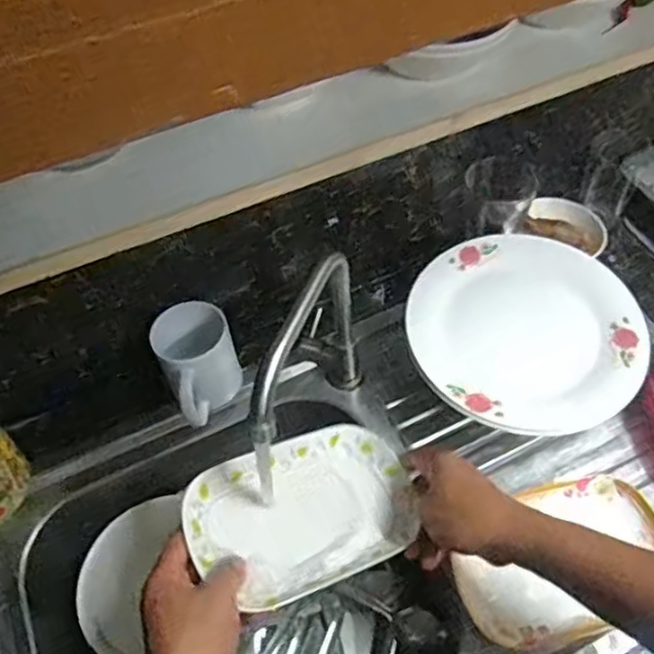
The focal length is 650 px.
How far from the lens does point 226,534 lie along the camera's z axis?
566 millimetres

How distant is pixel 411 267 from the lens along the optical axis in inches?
31.84

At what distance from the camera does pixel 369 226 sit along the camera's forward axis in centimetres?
75.5

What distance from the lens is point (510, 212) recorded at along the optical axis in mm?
802

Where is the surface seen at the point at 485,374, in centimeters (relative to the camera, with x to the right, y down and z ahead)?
(16.1, 4.8, 66.1)

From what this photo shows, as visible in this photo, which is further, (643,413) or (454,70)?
(643,413)

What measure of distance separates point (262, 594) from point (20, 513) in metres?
0.319

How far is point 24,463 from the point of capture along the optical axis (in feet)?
2.265

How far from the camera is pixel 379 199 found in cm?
73.8

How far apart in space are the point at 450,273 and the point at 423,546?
30.1 cm

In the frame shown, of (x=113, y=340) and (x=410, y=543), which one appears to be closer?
(x=410, y=543)

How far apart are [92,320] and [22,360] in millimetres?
79

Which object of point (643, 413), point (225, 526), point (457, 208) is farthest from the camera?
point (457, 208)

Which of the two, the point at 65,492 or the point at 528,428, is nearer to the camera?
the point at 528,428

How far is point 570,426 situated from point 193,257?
412 mm

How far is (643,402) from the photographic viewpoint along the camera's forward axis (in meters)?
0.695

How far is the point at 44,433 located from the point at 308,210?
1.223ft

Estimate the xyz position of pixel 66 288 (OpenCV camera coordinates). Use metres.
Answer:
(-0.265, -0.039, 0.670)

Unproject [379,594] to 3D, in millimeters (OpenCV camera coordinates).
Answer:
(56, 286, 701)

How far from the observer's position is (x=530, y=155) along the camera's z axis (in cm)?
79.6

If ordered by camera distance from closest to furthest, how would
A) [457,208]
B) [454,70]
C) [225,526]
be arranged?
[454,70] < [225,526] < [457,208]

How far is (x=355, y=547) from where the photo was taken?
1.913 feet

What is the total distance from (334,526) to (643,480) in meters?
0.350
